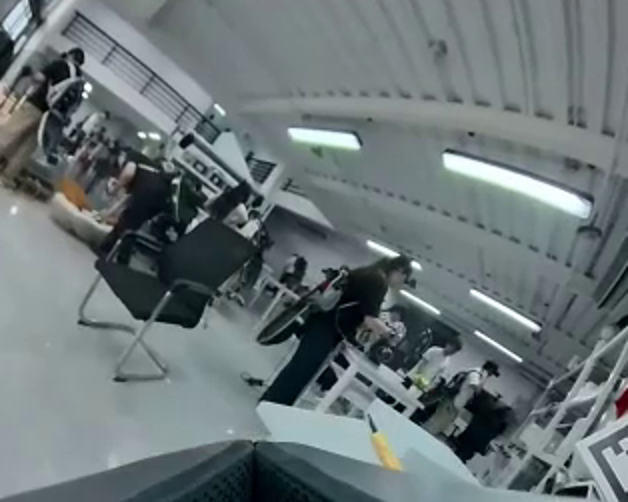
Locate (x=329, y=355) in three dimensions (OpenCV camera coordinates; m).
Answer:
(0.121, 0.727, 2.070)

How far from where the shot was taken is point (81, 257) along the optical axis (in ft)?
7.281

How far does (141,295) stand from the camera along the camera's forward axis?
4.358 feet

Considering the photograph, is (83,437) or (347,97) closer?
(83,437)

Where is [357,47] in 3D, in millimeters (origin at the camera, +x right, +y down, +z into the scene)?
(431, -1790, 2504)

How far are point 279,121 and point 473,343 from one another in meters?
5.111

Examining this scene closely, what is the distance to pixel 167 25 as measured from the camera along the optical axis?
332.7cm

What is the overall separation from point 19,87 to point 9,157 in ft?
6.957

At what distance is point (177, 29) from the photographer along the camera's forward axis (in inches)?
131.66

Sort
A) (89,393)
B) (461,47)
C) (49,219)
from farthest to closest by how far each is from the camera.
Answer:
(49,219) > (461,47) > (89,393)

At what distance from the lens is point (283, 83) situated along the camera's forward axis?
11.917 feet

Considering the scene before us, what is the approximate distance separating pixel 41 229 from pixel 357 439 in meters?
3.004

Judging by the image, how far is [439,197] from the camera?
3976mm

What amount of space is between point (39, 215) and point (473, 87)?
13.257 ft

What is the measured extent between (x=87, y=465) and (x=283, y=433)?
2.926 feet

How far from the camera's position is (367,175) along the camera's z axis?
15.194ft

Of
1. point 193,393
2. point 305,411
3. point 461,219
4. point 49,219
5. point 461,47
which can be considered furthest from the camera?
point 461,219

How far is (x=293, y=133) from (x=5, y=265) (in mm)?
3541

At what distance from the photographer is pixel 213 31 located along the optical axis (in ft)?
10.320

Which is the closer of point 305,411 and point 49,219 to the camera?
point 305,411

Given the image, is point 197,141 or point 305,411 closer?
point 305,411

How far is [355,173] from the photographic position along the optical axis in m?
4.769

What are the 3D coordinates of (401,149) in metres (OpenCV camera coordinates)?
(1.030, -1.194, 3.564)
